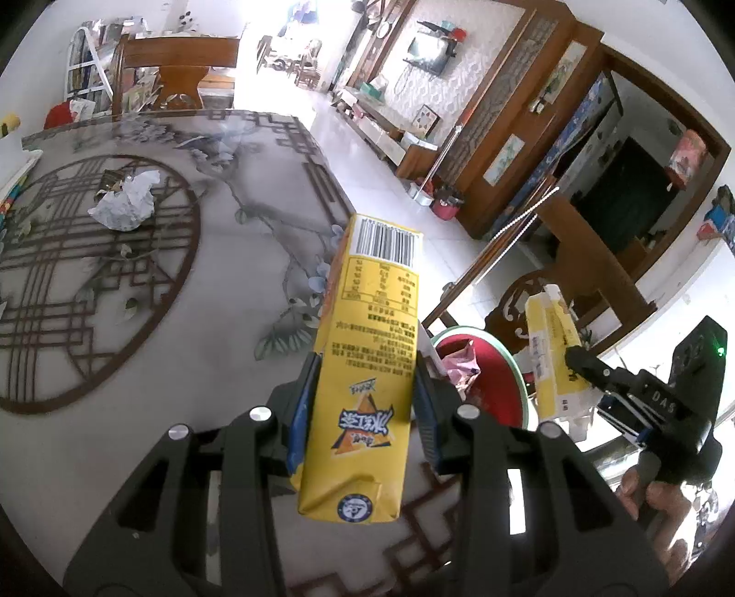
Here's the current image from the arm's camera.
[request] Report the depth value at the yellow rectangular drink carton at (365, 368). In metres, please. Number only.
[reply] 0.085
[request] Quick one: depth of the point at (284, 180) (metres)? Number only.
[reply] 0.409
[request] Please estimate how far the point at (319, 308) lies from the yellow rectangular drink carton at (365, 368). In metres, please. Number only.
[reply] 0.207
[request] Guess how far the point at (319, 308) is from the lens. In metres, please. Number only.
[reply] 0.286
[request] In this picture, how far from the camera is the point at (298, 361) (metres)? Number only.
[reply] 0.240
[request] Hey, which is nearer the camera, the point at (462, 318) or the point at (318, 117)?
[reply] point at (462, 318)
[request] Give me the depth of the point at (520, 150). In metres, please. Number only.
[reply] 1.815
